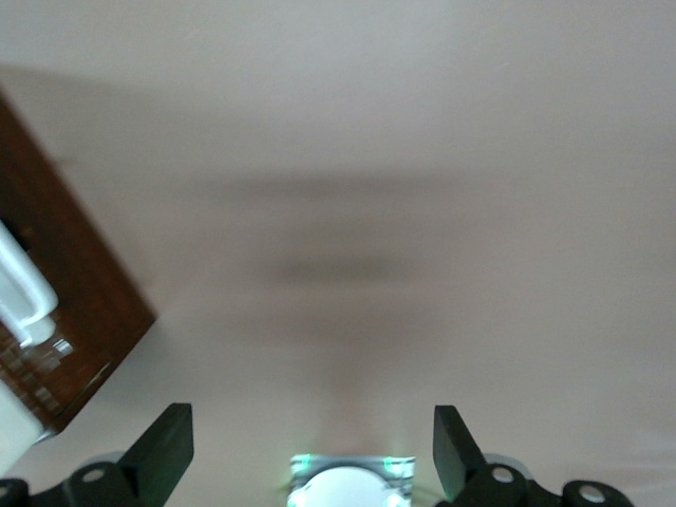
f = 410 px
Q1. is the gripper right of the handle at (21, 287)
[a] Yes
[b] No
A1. a

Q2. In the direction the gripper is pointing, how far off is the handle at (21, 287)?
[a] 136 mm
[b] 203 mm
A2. b

